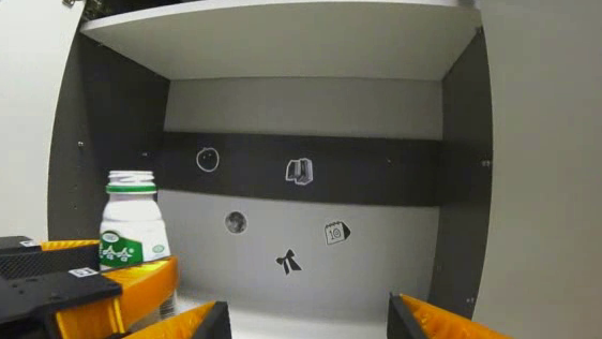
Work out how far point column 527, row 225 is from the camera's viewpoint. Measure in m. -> Approx. 0.184 m.
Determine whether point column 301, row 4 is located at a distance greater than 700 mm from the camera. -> No.
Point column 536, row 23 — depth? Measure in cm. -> Approx. 16.0 cm.
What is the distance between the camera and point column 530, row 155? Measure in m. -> Approx. 0.185 m.
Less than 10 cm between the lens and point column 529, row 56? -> No.
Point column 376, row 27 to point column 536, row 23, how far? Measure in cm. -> Approx. 20.6 cm.
